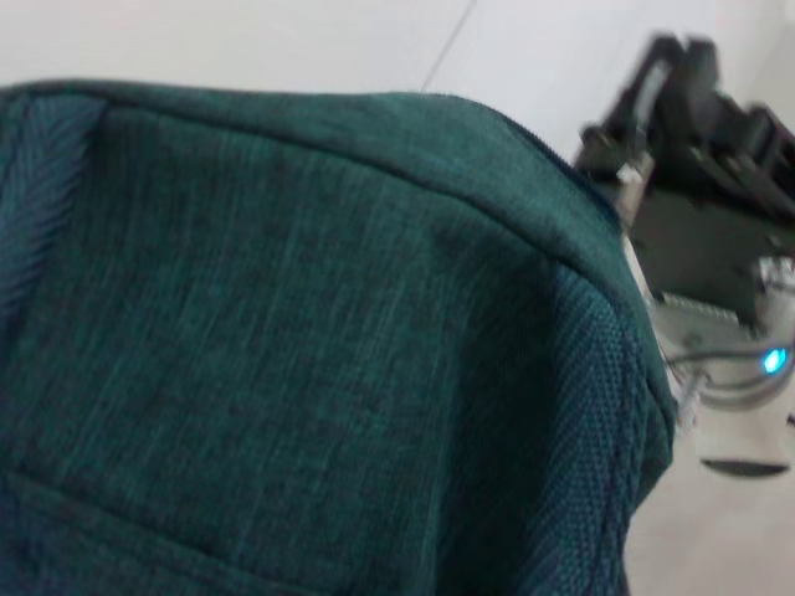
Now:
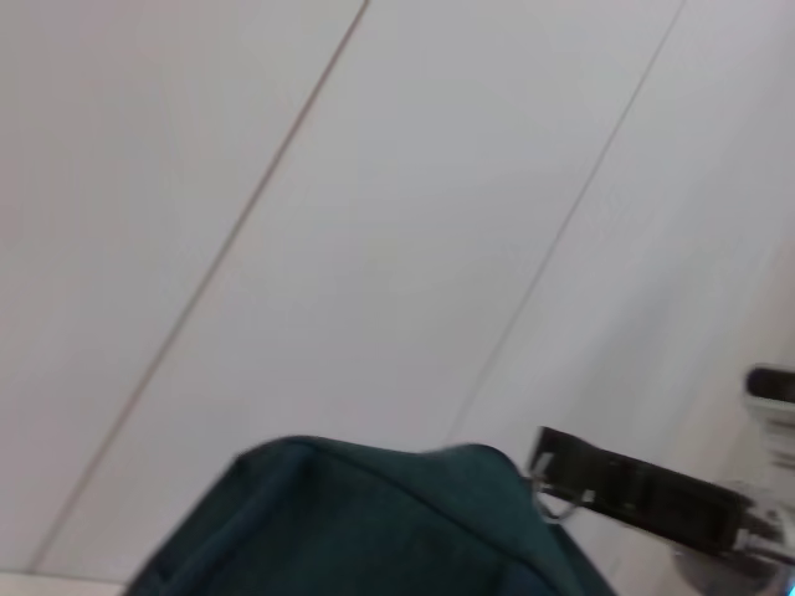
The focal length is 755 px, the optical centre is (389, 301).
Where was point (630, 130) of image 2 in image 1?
out of view
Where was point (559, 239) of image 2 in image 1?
[458, 33]
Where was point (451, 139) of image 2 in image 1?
out of view
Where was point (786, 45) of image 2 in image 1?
out of view
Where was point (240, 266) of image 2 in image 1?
out of view
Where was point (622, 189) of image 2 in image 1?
out of view
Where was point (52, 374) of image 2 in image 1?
out of view
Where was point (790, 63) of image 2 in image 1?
out of view
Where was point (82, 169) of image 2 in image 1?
out of view
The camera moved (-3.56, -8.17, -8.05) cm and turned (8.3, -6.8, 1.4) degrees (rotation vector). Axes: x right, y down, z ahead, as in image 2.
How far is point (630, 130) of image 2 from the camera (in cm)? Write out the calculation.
Match in image 1: out of view, so can't triangulate
Depth by eye: about 83.8 cm
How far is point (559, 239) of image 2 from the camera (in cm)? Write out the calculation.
Match in image 1: (458, 33)
Lens distortion: small
Corrected for the turn = (458, 33) rotated by (-8.3, 6.8, -1.4) degrees = (540, 145)
Shift in y = 145 - 239 = -94 px
Pixels from centre = 145 - 301 = -156 px
Depth = (focal length * move down - pixels from centre * move ahead) / shift = (755 * (-8.17) - (-156) * (-8.05)) / (-94) = (-6168.35 - 1255.8) / (-94) = -7424.15 / (-94) = 79.0 cm
